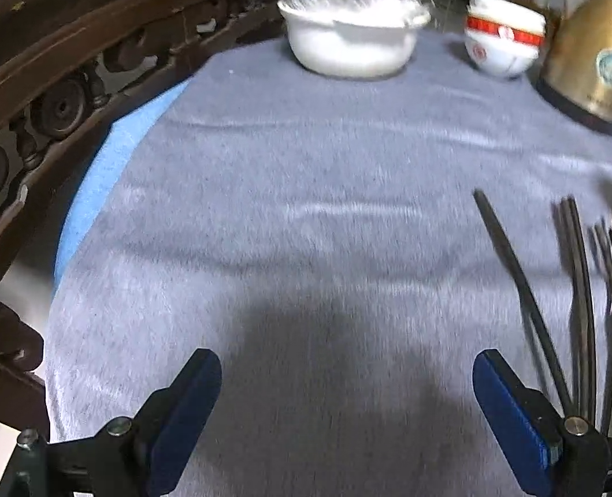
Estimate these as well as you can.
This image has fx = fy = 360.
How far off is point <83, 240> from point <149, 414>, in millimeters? 190 millimeters
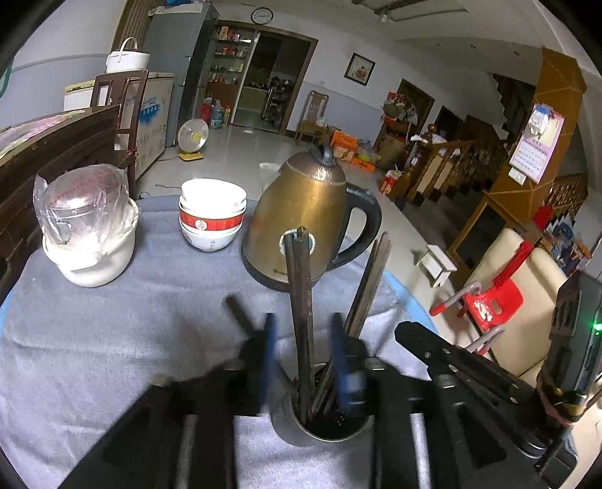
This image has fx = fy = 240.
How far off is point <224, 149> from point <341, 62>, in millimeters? 2769 millimeters
